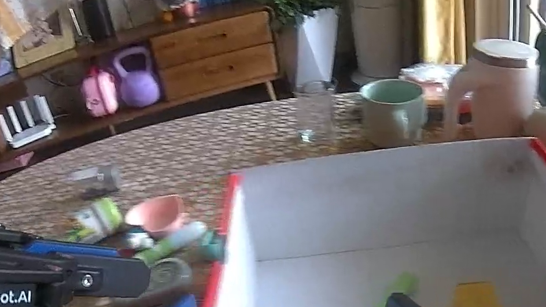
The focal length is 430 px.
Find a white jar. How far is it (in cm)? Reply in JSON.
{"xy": [498, 75], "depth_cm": 46.1}
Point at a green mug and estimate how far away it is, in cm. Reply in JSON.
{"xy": [402, 119], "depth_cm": 50.1}
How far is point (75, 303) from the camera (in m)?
0.41
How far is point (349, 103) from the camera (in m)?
0.71
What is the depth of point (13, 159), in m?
1.80
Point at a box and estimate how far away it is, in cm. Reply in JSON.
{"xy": [322, 234], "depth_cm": 40.1}
